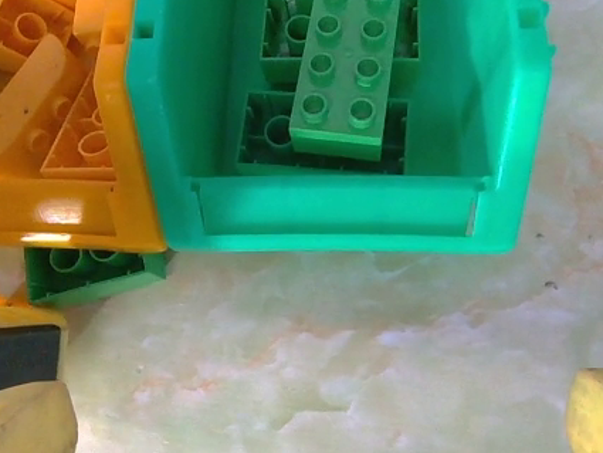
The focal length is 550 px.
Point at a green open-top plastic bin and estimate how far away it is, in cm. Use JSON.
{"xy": [477, 93], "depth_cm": 19.3}
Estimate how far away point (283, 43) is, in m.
0.227
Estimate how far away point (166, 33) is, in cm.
17.1
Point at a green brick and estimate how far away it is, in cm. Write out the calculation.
Pixel: (348, 58)
Opposite edges: (302, 61), (391, 73)
Size in the image = sqrt((391 - 302)**2 + (73 - 61)**2) = 90 px
Physical size ~ 3.1 cm
Depth = focal length * physical size / size in the image = 550 * 3.1 / 90 = 18.9 cm
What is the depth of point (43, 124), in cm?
21.9
